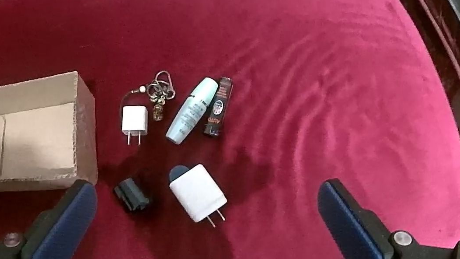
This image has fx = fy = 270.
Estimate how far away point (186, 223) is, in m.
0.28
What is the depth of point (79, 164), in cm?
23.4
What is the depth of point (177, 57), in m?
0.36
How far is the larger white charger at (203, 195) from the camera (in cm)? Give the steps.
Real size ≈ 4.3 cm
Opposite edges: (185, 209), (218, 185)
Size in the image = √((218 - 185)² + (209 - 185)²) = 41 px
Distance from the camera = focal length · real size / size in the image = 270 · 4.3 / 41 = 28.3 cm
